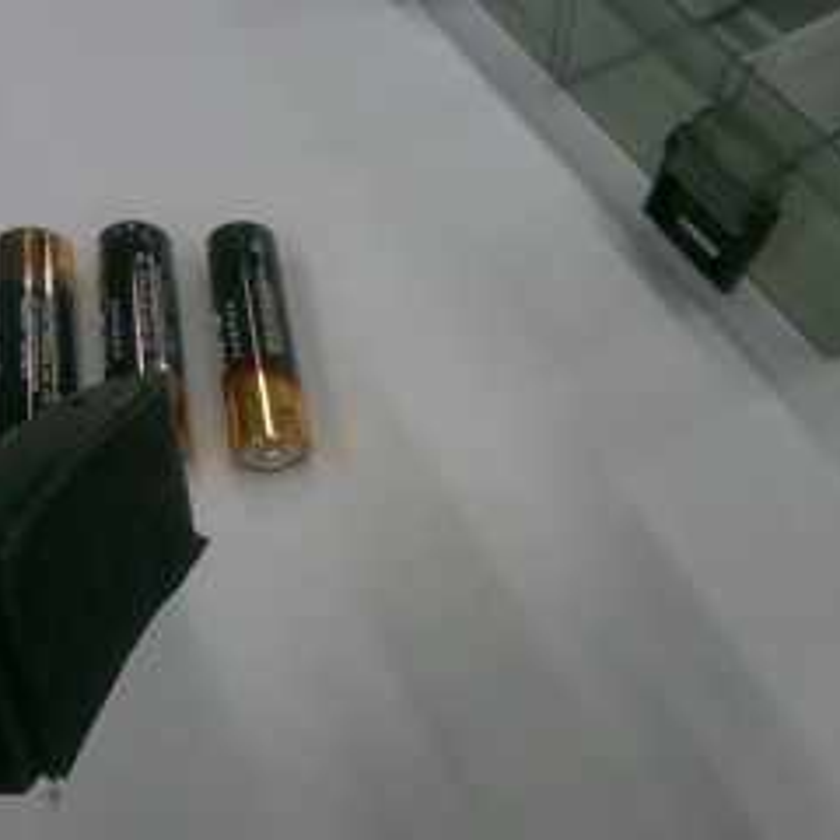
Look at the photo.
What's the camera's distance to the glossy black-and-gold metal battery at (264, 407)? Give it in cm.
13.6
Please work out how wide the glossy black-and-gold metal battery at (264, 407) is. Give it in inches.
0.5
